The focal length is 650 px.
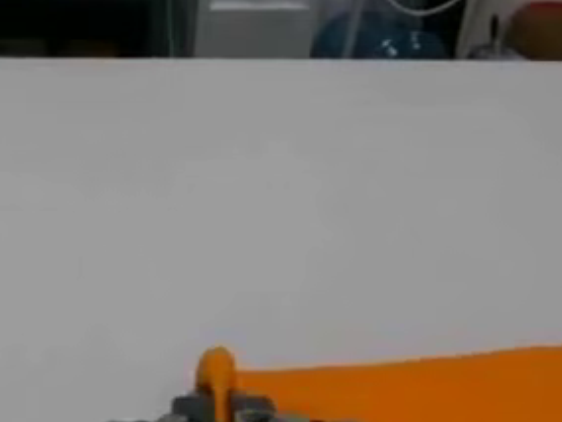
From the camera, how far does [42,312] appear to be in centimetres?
24.4

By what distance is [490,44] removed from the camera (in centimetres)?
206.7

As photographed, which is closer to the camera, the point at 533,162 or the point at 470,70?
the point at 533,162

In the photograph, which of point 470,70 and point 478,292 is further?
point 470,70

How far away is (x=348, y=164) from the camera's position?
369 millimetres

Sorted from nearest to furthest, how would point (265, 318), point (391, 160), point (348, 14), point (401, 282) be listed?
point (265, 318) < point (401, 282) < point (391, 160) < point (348, 14)

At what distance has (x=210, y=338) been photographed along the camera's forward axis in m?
0.249

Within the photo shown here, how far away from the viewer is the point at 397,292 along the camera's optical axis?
0.289 metres

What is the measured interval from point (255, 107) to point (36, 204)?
0.160m

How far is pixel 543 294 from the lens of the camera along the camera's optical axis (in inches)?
12.00

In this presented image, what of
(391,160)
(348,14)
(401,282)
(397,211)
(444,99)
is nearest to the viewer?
(401,282)

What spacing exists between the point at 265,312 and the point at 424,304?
70mm

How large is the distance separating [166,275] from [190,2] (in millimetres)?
1325

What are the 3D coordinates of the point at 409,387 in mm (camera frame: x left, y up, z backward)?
(-47, -66, -248)

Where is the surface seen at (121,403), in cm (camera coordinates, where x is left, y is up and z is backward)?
(5.6, -6.7, -21.8)

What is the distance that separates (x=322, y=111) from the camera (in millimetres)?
415

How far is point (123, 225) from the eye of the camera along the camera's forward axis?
0.967 feet

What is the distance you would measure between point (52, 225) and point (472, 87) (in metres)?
0.316

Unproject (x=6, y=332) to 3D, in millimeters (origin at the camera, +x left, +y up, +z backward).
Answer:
(104, -46, -233)

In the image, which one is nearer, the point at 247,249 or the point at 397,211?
the point at 247,249

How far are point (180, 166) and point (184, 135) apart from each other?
0.033m

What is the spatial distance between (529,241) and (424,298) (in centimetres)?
7.9

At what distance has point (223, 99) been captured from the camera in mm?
408
